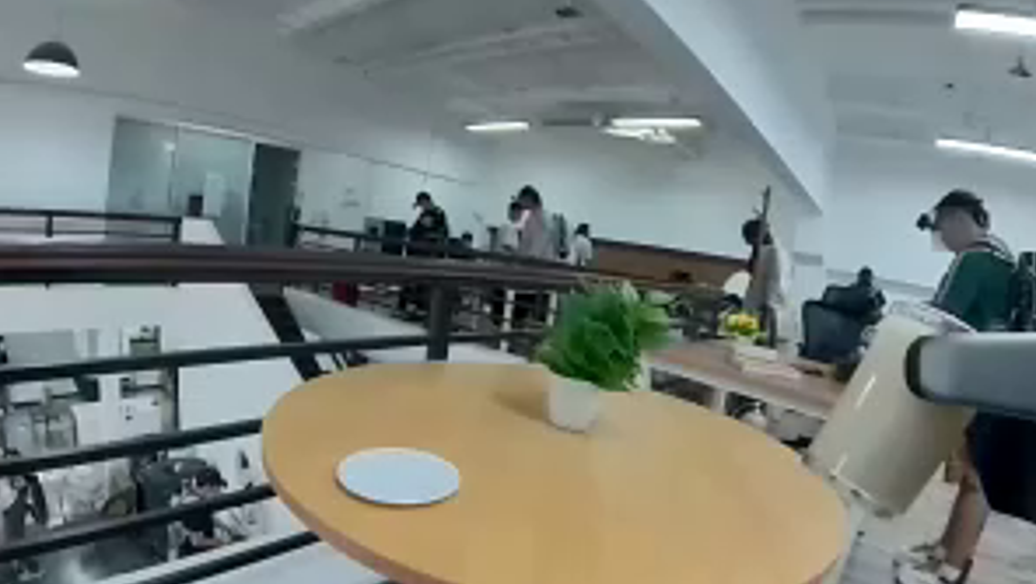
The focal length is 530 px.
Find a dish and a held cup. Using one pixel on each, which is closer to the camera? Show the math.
Dish: at (397, 480), depth ≈ 62.6 cm
Held cup: at (894, 424), depth ≈ 18.3 cm
Compare the depths: 18.3 < 62.6
Closer: held cup
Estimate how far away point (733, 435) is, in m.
1.09
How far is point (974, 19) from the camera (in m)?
2.19
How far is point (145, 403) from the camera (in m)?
5.25
